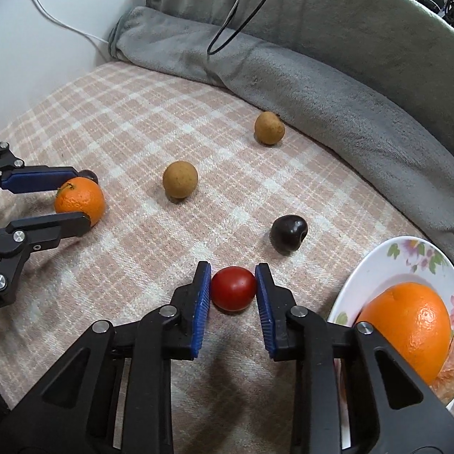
distance from camera to the flowered white plate in cm? A rough figure will do. -> I'd say 12 cm.
distance from camera to the red cherry tomato in cm? A rough figure will do. -> I'd say 11 cm.
distance from camera to the dark cherry in cm? A rough figure will do. -> I'd say 14 cm.
With the gripper opened to 3.8 cm, will the dark cherry fit between the fingers? -> yes
